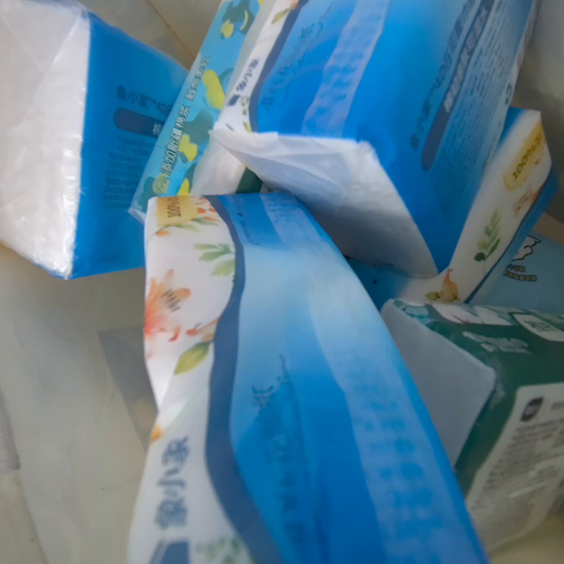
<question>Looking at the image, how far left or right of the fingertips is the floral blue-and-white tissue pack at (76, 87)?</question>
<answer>Left: 8.9 centimetres.</answer>
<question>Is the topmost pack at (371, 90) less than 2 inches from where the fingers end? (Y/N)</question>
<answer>N.</answer>
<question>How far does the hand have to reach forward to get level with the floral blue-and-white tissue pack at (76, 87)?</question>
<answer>About 8.8 centimetres.</answer>
